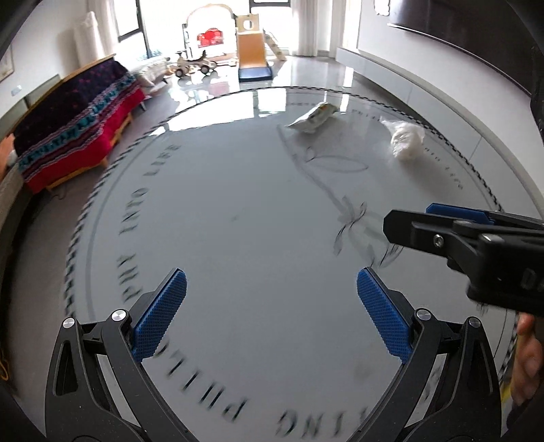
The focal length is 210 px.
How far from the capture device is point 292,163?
0.280m

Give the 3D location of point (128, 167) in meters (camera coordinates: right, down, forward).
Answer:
(-0.252, -0.088, 0.293)

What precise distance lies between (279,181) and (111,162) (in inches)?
51.88

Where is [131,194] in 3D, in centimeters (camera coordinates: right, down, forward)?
(-20.5, -3.4, 25.3)

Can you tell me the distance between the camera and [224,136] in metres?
0.326

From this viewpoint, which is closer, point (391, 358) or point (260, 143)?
point (391, 358)

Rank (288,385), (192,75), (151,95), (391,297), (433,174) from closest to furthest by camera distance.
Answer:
(391,297) < (288,385) < (433,174) < (151,95) < (192,75)

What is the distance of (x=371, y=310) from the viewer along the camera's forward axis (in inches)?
3.43

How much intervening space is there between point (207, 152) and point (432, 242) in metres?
0.306

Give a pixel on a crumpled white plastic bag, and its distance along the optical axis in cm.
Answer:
[405, 138], 27.1 cm

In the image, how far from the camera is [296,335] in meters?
0.152

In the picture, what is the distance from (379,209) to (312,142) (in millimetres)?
152

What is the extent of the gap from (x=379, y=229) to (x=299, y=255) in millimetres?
98

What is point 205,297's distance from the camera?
0.172m

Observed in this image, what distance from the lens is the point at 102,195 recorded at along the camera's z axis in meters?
0.255

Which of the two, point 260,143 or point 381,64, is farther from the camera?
point 381,64

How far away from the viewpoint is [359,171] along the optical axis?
271 mm

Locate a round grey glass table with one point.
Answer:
(237, 211)

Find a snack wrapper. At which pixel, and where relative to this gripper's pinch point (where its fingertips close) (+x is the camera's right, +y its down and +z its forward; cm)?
(314,116), offset (6.8, -20.3, 18.5)

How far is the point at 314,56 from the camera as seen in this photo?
261.8cm
